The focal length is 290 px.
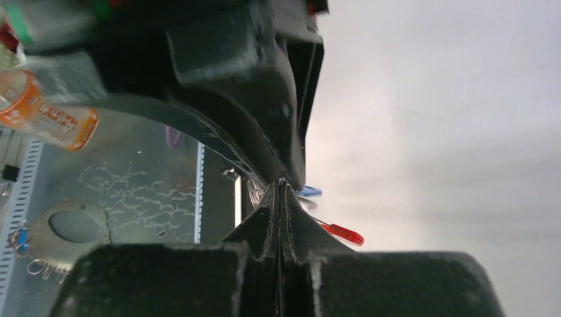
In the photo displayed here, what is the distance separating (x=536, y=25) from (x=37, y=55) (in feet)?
2.38

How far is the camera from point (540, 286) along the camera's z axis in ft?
1.28

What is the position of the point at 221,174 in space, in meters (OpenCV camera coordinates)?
(-0.107, 0.027, 0.500)

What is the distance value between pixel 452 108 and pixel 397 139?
0.11 meters

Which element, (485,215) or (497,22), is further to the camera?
(497,22)

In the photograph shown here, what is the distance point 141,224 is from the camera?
48.9 centimetres

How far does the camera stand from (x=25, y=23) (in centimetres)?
6.7

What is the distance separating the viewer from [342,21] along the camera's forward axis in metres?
0.58

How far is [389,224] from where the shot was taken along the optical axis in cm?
44.2

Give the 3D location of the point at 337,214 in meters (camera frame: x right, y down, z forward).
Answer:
(0.088, 0.091, 0.458)

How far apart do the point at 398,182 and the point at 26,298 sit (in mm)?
647

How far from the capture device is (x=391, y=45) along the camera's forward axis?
0.55 meters

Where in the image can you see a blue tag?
(308, 191)

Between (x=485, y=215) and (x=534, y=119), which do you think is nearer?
(x=485, y=215)

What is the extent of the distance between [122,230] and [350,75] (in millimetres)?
495

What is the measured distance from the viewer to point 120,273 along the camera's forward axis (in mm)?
31

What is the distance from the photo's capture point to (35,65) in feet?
0.23

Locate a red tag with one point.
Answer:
(345,234)
